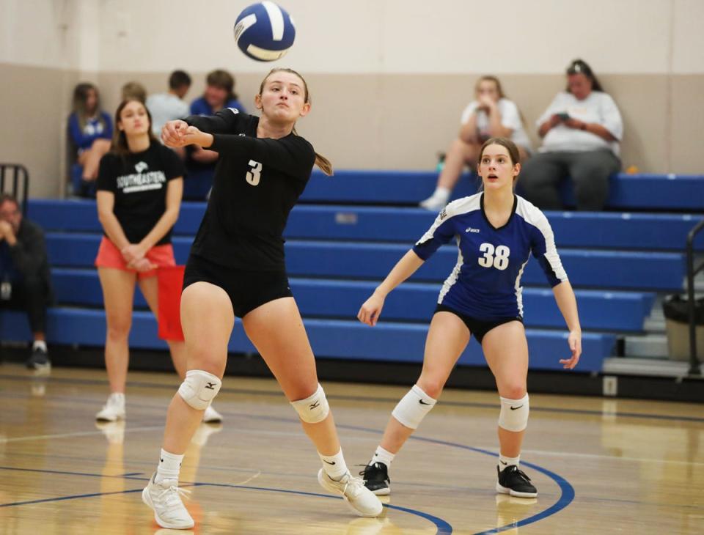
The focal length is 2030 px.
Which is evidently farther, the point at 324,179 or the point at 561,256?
the point at 324,179

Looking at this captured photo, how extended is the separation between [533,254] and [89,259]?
10.7 m

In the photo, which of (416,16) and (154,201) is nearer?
(154,201)

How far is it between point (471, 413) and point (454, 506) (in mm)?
5377

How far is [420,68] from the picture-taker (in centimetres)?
2052

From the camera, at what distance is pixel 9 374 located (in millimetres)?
16513

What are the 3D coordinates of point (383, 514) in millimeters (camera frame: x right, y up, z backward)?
(127, -986, -8091)

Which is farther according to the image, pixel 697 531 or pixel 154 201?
pixel 154 201

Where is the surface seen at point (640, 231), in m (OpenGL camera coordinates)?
(2.45, 0.31, -17.27)

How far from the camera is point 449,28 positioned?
66.7 feet

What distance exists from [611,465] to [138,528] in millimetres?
3781

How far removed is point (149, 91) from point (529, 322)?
23.2 feet

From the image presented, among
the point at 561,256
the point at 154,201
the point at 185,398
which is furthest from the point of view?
the point at 561,256

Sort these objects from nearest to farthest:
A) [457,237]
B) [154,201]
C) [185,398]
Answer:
[185,398], [457,237], [154,201]

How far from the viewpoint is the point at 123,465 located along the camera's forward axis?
976 cm

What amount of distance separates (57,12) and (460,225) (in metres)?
13.6

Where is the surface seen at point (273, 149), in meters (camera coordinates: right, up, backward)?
(-0.28, 0.42, -7.23)

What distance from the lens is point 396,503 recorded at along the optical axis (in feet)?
27.9

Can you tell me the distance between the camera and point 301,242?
18.7 m

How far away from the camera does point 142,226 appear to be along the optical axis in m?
12.5

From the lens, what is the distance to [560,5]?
1960cm

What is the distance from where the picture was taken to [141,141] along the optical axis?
12.4 meters

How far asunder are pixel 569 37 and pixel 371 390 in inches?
207
